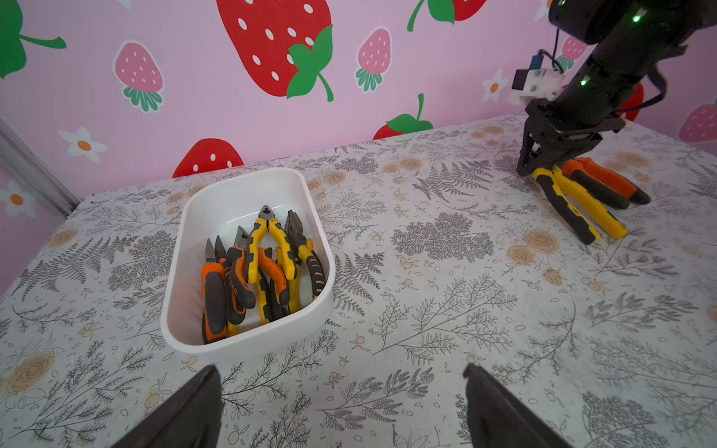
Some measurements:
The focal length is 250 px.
- the pliers at column 267, row 223 forward offset from the gripper tips along the approach axis (centimeters): 25.1
- the white storage box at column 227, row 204 forward separation from the gripper tips along the approach axis (centimeters): 28.2
- the pliers at column 267, row 223 left or right of hand: left
